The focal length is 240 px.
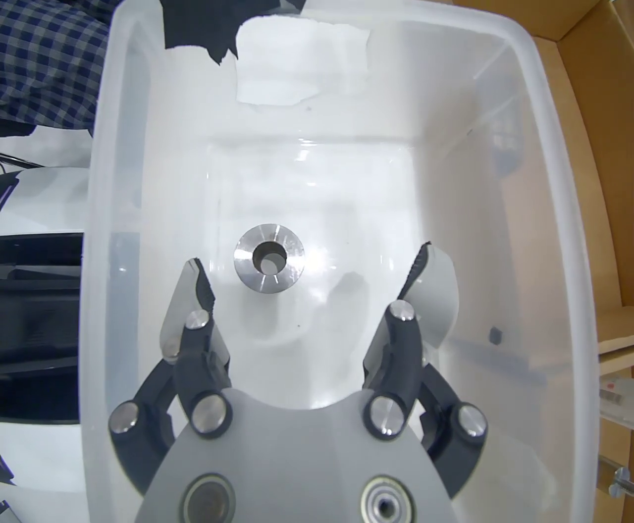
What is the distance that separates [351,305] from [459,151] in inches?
5.13

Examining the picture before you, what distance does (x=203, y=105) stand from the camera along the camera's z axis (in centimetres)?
15.0

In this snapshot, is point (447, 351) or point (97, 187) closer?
point (97, 187)

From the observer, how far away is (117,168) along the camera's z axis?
8.4 centimetres

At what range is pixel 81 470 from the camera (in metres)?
0.335

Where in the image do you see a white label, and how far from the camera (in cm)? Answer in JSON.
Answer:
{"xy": [297, 65], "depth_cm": 12.5}

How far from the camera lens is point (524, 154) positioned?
0.109 meters

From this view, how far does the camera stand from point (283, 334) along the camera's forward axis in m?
0.172

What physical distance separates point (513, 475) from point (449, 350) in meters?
0.076

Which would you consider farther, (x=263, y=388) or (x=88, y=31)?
(x=88, y=31)

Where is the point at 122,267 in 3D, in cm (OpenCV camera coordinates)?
(-6.8, 0.6, 8.5)

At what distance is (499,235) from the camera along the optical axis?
0.126 m

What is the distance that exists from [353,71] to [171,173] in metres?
0.144

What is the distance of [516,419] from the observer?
0.114 metres

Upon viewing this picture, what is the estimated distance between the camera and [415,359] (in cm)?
7.1

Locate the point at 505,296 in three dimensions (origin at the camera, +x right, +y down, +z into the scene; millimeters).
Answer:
(108, 25, 123)

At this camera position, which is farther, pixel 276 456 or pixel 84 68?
pixel 84 68

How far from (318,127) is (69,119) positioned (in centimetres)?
37.4

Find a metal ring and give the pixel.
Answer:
[270, 256]
